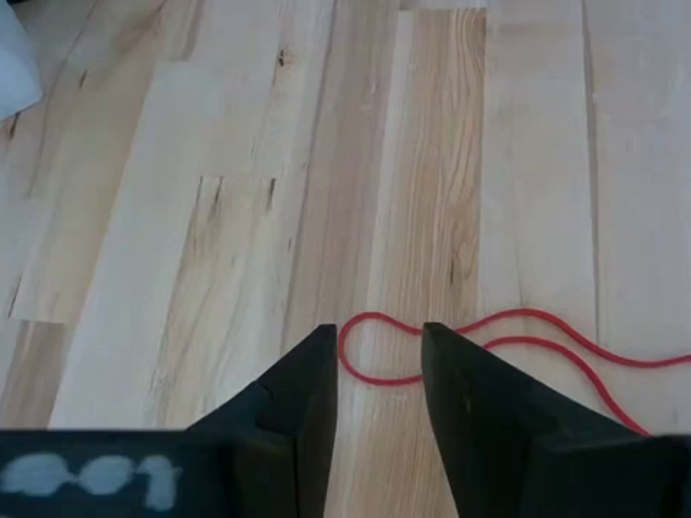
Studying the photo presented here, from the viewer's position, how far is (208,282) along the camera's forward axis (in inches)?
8.19

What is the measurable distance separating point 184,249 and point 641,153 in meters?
0.203

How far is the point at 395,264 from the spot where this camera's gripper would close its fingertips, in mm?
90

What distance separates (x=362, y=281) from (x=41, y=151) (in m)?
0.194

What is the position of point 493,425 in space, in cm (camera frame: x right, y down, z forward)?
(2.2, 2.5, 6.9)

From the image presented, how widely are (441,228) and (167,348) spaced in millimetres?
129

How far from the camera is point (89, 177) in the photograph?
0.240 metres

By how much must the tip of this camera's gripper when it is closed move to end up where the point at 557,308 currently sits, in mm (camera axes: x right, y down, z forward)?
(72, -1, 70)

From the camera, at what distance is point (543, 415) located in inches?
2.52

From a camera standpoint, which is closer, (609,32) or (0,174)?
(609,32)

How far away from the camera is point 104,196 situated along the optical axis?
0.234 meters

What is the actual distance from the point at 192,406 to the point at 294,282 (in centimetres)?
6.6

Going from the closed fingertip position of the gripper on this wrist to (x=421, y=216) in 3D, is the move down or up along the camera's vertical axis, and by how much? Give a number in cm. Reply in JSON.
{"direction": "up", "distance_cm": 3.8}

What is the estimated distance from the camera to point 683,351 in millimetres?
167

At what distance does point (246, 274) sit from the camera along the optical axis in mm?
206

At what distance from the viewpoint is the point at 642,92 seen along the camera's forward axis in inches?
8.01

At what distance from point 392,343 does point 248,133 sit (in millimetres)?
126

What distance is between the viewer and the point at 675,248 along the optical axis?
179 mm

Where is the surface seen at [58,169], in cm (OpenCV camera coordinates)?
(-15.3, -4.8, 24.5)

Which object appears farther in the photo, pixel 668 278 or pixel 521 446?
pixel 668 278

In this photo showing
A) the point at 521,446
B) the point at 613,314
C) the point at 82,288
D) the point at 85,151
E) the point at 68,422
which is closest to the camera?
the point at 521,446

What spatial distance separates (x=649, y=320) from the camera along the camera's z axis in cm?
17.2

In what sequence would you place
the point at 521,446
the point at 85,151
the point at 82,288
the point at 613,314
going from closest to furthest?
the point at 521,446
the point at 613,314
the point at 82,288
the point at 85,151

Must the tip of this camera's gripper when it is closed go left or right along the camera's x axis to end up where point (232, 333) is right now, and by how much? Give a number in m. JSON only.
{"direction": "left", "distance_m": 0.057}

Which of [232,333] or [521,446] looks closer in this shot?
[521,446]

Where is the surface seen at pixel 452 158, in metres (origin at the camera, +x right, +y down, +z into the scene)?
(0.048, -0.044, 0.208)

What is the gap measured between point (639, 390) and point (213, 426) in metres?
0.162
